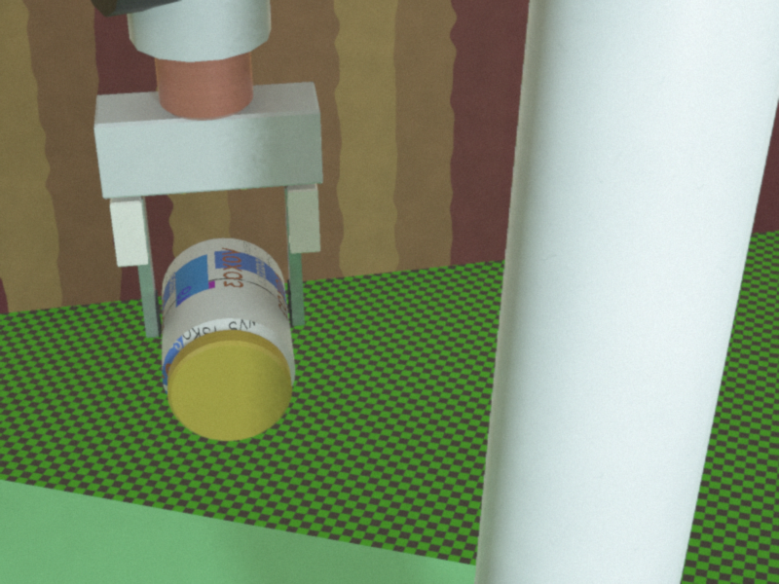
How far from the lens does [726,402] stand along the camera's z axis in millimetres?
2590

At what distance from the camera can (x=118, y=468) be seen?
2.426 m

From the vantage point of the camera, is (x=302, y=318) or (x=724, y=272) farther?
(x=302, y=318)

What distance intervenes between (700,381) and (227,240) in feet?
1.636

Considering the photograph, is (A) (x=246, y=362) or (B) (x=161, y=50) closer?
(B) (x=161, y=50)

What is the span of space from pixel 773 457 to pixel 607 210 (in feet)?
6.957

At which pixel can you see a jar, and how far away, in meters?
(226, 340), 0.835 meters

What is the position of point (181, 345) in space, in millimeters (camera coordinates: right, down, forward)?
(-120, 31, 850)

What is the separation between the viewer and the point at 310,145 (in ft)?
2.679

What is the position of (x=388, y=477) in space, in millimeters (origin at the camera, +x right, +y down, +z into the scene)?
(-2, 302, 2403)

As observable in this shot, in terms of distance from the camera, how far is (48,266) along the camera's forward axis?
9.327 ft

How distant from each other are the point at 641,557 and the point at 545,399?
0.073m

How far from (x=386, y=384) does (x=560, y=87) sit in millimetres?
2237

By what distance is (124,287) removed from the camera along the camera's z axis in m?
2.899

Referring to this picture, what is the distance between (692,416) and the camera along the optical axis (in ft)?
1.565

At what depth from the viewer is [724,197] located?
428 millimetres

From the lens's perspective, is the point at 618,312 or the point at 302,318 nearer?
the point at 618,312

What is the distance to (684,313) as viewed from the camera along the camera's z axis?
1.466 ft
